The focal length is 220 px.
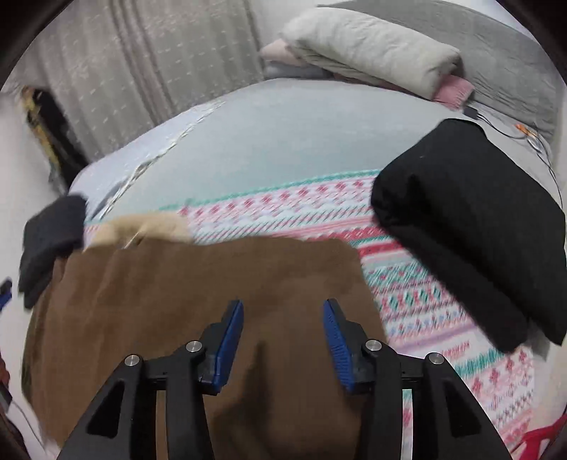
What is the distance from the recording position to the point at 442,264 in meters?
0.18

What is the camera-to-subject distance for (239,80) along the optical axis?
188.3 cm

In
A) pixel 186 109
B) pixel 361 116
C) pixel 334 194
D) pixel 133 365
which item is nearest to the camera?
pixel 133 365

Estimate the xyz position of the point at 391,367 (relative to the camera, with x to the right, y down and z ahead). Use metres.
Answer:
(0.037, 0.042, 0.060)

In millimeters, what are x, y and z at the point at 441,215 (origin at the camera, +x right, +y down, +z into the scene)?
(155, -32, 172)

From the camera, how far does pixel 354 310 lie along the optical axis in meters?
0.16

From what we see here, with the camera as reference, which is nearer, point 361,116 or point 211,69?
point 361,116

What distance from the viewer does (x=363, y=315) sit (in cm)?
15.6

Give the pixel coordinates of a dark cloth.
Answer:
(49,241)

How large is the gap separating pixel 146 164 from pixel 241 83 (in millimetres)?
2115

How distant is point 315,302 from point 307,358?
1.83 inches

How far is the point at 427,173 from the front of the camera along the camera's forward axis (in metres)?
0.17

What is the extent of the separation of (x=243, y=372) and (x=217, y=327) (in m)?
0.07

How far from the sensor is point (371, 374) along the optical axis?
63 millimetres

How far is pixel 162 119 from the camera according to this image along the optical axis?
1616 millimetres

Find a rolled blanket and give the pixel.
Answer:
(372,46)

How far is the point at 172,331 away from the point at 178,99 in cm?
232.7

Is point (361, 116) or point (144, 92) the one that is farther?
point (144, 92)

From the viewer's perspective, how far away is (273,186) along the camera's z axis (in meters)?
0.34
